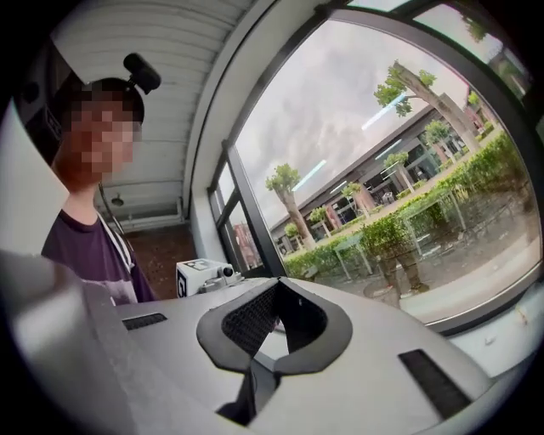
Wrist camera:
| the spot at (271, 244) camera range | 99.6 centimetres |
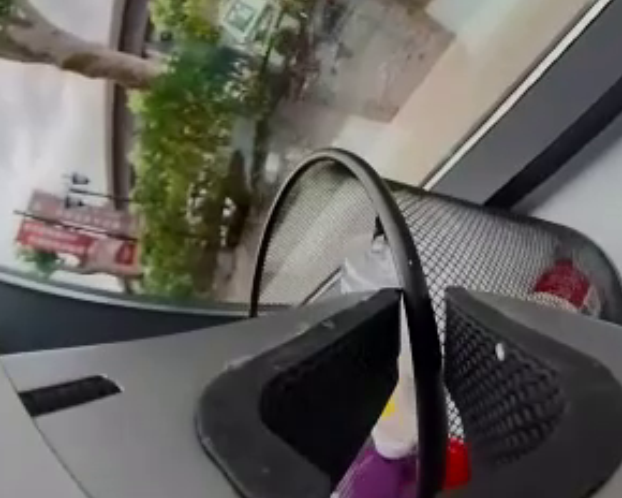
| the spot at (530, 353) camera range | 6.6 centimetres |
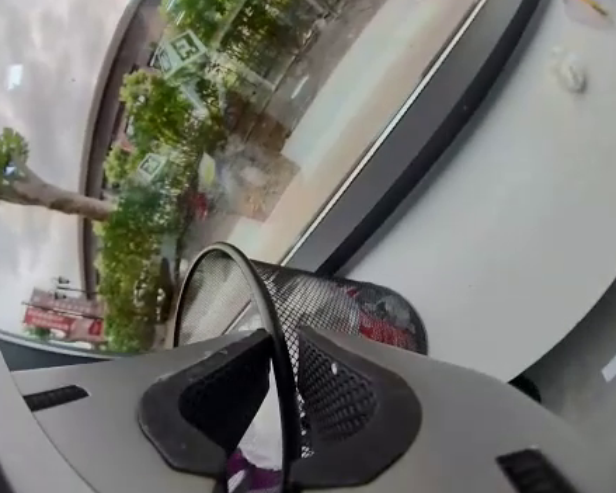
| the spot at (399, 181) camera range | 30.9 centimetres |
